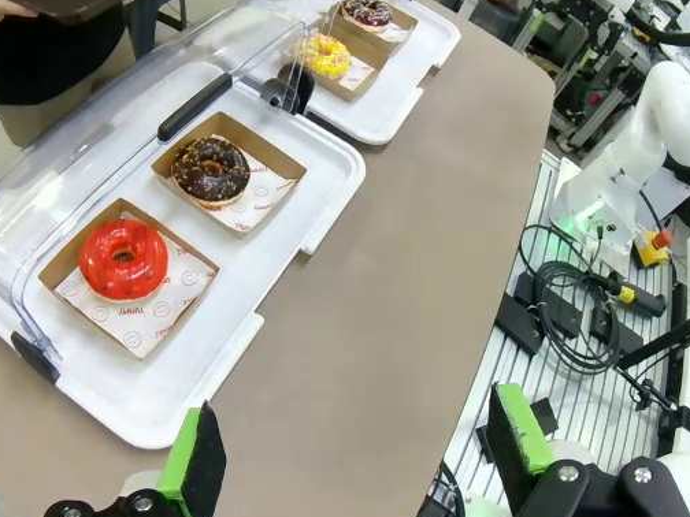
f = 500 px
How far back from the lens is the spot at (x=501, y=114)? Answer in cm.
85.5 cm.
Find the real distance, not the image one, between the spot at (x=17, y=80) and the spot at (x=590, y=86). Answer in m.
2.871 m.
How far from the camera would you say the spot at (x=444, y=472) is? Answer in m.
0.636 m.
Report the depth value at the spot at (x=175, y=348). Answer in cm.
46.2 cm.
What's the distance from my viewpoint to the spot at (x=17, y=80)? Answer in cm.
58.3 cm.
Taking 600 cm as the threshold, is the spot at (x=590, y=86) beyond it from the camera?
No.
